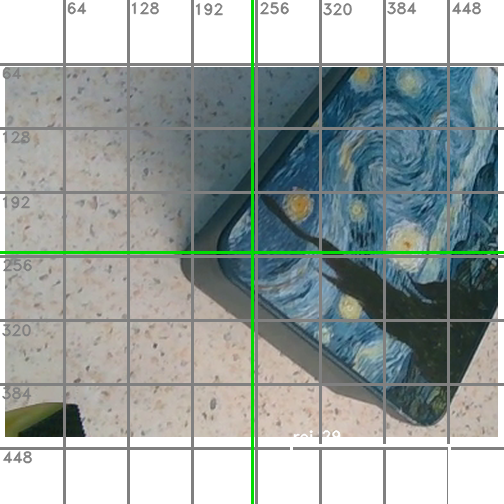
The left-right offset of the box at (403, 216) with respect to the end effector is 3.4 centimeters right.
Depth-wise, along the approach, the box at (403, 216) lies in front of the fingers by 13.8 centimeters.
